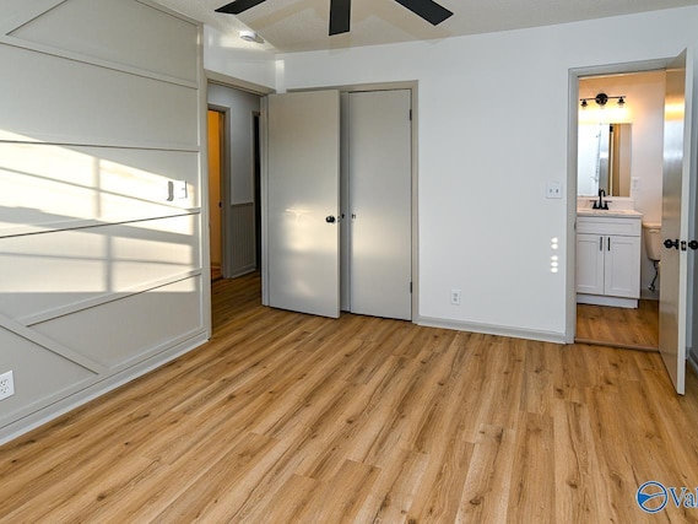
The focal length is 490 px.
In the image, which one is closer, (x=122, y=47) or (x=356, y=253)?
(x=122, y=47)

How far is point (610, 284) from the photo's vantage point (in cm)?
475

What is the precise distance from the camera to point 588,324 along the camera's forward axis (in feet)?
13.9

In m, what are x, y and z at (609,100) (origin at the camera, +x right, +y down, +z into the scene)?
(2.76, -1.72, 5.09)

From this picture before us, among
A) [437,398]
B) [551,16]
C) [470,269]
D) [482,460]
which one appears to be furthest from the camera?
[470,269]

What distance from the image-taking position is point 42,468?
2.20 meters

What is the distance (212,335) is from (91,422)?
4.74 feet

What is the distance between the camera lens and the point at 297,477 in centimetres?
210

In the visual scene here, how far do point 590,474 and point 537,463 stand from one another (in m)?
0.21

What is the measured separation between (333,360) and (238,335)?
97 centimetres

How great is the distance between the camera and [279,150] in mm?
4615

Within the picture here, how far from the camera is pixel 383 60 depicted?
4169mm

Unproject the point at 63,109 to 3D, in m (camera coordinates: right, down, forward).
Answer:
(-1.50, -0.80, 2.60)

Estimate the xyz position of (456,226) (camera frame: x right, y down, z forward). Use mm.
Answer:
(904, -298, 4046)

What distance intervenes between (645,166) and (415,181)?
8.75 ft

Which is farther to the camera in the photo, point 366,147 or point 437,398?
point 366,147

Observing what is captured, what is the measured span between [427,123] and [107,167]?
96.9 inches

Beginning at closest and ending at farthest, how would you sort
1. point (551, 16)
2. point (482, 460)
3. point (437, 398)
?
point (482, 460) → point (437, 398) → point (551, 16)

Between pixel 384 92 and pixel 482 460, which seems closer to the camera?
pixel 482 460

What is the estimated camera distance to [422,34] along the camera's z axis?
3850mm

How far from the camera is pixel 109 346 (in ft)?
9.77

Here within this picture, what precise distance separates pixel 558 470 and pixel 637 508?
12.8 inches

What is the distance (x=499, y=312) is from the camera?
396cm
